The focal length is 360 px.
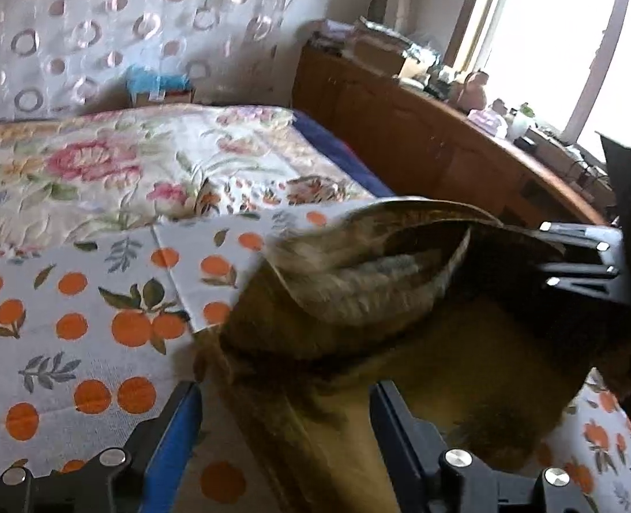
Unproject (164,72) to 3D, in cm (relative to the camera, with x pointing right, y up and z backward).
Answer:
(-75.1, 98.8, -157.5)

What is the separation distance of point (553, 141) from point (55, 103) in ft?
7.583

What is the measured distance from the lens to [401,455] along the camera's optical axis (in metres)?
0.080

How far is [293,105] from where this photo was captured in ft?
6.847

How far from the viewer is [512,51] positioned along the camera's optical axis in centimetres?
140.2

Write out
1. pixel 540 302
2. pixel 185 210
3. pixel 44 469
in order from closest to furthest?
pixel 44 469
pixel 540 302
pixel 185 210

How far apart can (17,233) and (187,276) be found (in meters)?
0.599

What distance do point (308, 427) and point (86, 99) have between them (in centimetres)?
190.8

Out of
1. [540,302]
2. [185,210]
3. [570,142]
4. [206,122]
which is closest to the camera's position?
[540,302]

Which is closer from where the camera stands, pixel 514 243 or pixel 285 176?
pixel 514 243

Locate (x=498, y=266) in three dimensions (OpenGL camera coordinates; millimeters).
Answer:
(118, -3, -209)

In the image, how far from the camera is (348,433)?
142mm

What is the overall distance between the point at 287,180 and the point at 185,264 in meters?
0.745

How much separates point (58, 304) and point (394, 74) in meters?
1.695

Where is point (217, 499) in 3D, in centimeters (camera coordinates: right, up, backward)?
(-4.0, -10.3, -12.2)

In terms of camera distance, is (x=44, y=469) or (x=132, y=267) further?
(x=132, y=267)

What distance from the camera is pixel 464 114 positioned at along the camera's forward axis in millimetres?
1420

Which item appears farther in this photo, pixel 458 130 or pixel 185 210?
pixel 458 130

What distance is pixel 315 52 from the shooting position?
1839 mm

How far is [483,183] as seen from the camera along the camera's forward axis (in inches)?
50.53

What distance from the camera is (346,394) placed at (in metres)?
0.159

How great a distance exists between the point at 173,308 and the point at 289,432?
10.2 centimetres

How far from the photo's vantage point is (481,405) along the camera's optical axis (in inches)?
6.58
